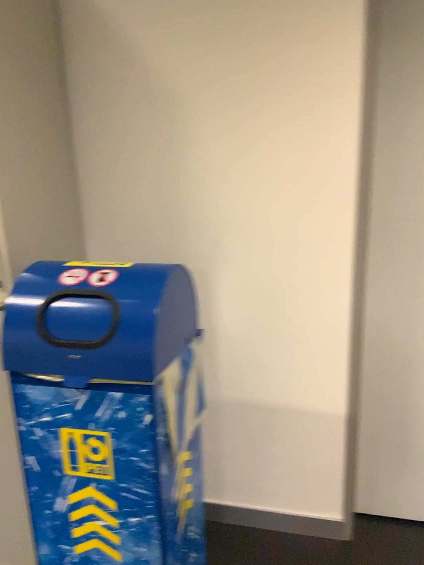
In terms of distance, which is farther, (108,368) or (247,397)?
(247,397)

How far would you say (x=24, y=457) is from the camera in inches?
54.7

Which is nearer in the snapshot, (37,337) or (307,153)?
(37,337)

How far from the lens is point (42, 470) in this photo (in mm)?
1377

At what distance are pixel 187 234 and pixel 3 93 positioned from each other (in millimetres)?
673

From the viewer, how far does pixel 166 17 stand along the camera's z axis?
1620 mm

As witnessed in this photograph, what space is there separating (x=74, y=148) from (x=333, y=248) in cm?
89

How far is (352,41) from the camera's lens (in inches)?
60.2

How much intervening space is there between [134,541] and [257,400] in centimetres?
68

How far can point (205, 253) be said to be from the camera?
1.80 m

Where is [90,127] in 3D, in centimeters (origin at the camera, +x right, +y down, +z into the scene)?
(-39, -50, 178)

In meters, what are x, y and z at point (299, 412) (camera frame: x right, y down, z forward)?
(0.30, 0.44, 1.88)

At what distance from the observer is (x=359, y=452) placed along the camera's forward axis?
201cm

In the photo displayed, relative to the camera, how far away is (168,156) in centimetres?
174

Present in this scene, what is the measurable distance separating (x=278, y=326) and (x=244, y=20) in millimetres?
918

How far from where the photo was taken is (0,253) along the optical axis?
148 centimetres

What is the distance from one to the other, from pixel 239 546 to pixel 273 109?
4.80 ft

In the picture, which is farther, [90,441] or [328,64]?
[328,64]

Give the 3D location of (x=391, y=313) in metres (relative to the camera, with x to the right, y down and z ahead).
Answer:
(0.59, 0.10, 1.84)

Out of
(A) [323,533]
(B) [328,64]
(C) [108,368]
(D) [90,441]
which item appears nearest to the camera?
(C) [108,368]

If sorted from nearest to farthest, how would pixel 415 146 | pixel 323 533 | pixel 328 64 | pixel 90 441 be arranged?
pixel 90 441 → pixel 328 64 → pixel 415 146 → pixel 323 533

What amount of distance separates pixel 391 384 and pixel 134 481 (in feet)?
3.29

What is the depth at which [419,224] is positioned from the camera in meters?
1.74
